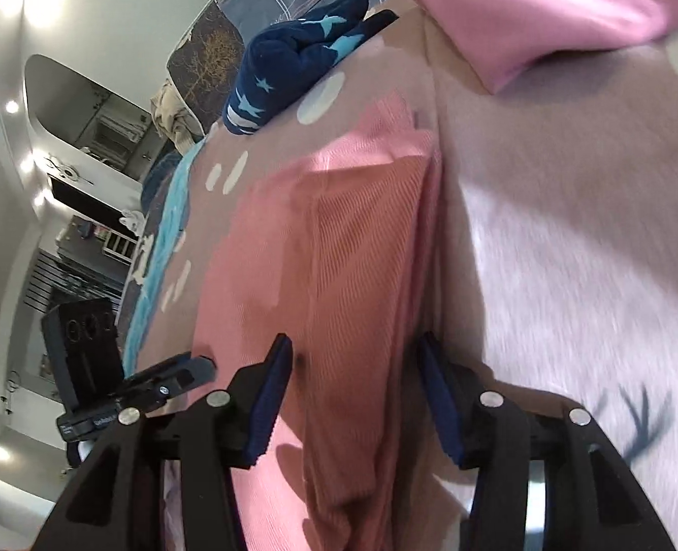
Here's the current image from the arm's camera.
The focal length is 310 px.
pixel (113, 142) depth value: 294 cm.
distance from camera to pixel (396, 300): 11 cm.
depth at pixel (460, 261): 11 cm.
